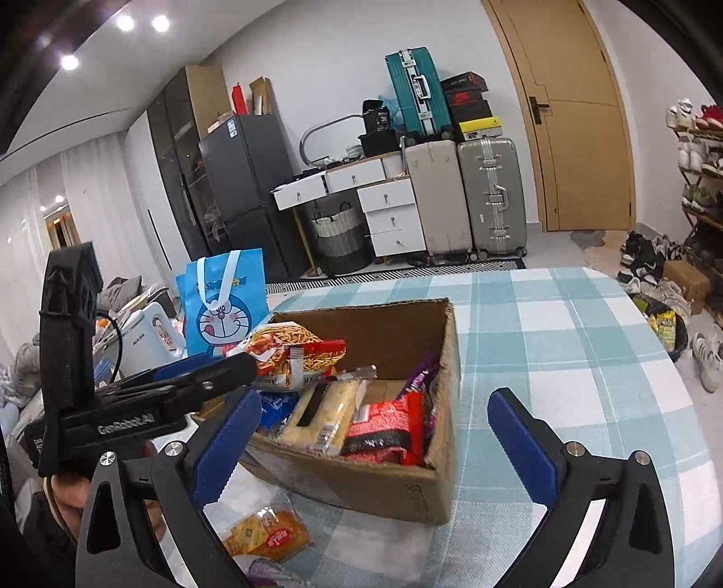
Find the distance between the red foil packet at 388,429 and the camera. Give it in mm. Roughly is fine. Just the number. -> 174
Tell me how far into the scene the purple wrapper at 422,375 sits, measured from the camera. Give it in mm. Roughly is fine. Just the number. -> 237
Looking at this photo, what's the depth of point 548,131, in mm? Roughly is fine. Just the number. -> 1454
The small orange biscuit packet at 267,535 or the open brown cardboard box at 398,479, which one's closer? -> open brown cardboard box
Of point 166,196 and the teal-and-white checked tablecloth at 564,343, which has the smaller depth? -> teal-and-white checked tablecloth at 564,343
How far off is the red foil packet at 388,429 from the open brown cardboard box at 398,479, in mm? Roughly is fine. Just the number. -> 50
